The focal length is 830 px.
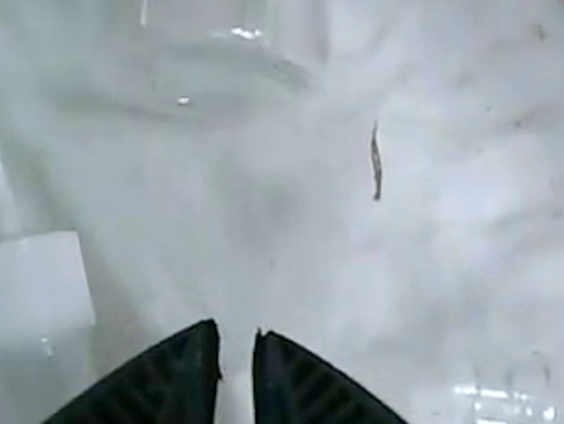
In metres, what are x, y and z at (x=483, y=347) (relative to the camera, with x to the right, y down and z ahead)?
(0.040, 0.027, 0.163)

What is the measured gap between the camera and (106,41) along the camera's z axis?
0.563 ft

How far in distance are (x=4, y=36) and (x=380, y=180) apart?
0.081 m

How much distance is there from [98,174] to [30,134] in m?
0.016

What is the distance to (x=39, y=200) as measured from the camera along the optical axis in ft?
0.538

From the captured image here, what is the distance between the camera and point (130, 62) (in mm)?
171

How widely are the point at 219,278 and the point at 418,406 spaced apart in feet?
0.152

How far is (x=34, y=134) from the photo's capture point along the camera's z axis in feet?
0.547

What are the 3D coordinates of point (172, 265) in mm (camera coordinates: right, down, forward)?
(-21, 11, 163)

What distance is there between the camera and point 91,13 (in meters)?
0.173

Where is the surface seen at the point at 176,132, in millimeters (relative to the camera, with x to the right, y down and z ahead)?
(-21, -16, 168)

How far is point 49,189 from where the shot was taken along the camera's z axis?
0.539 feet

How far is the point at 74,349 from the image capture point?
159 mm

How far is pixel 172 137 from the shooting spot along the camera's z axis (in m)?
0.168

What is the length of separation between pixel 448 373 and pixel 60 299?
0.253ft

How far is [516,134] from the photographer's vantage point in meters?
0.172

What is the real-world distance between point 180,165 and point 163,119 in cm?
1.0

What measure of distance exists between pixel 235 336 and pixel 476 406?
49 mm
